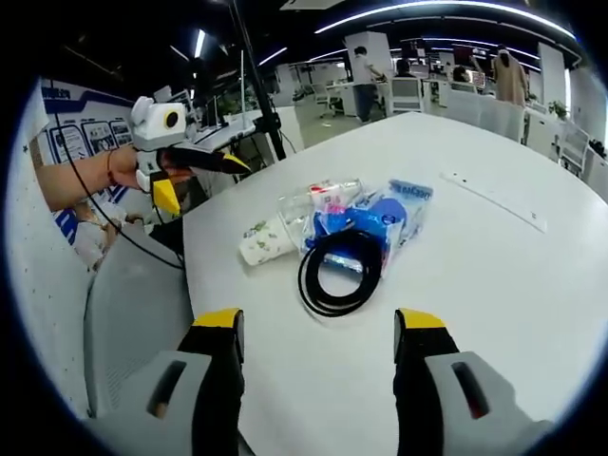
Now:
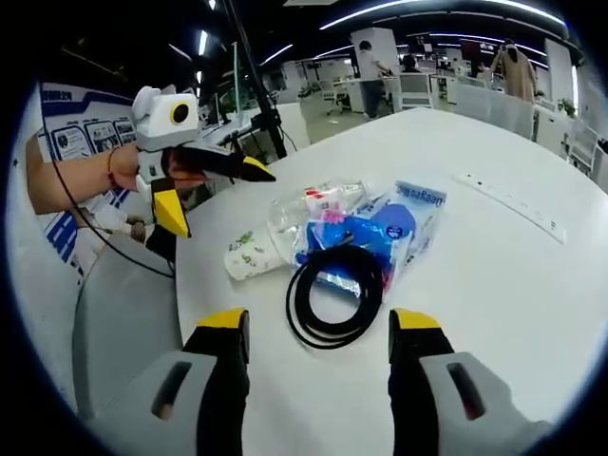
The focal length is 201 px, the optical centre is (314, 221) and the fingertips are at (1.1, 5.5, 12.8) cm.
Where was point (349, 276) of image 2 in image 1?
[352, 257]
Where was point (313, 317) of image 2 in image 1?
[322, 292]
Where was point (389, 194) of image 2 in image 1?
[383, 190]
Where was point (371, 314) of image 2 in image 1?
[372, 286]
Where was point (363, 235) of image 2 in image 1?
[362, 222]
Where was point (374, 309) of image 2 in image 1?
[374, 282]
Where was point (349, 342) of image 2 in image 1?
[353, 310]
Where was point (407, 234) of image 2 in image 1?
[399, 221]
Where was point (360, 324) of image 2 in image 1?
[363, 295]
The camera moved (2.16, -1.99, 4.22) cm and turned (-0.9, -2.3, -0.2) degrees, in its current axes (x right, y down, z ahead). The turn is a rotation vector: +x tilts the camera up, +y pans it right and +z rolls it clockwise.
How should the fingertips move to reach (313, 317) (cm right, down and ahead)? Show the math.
Match in image 1: (322, 292)
Lens distortion: too large to triangulate
Depth ≈ 20.8 cm
Right of the camera ≈ 0.0 cm
Down from the camera ≈ 10.8 cm
From the fingertips = (right, down, depth) - fingertips = (0.0, 10.8, 20.8) - (1.1, 5.5, 12.8) = (-1.1, 5.3, 8.0) cm
If I closed now, would that point be between the fingertips? no
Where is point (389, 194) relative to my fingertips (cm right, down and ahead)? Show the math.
Match in image 1: (383, 190)
Lens distortion: small
Without the rotation = (383, 190) rotated by (0.9, 2.3, 0.2) degrees = (392, 187)
Shift in y = 187 - 194 = -7 px, too small to triangulate
Depth ≈ 33.6 cm
Right of the camera ≈ 13.4 cm
Down from the camera ≈ -4.9 cm
From the fingertips = (right, down, depth) - fingertips = (13.4, -4.9, 33.6) - (1.1, 5.5, 12.8) = (12.3, -10.4, 20.8) cm
If I closed now, would that point be between the fingertips? no
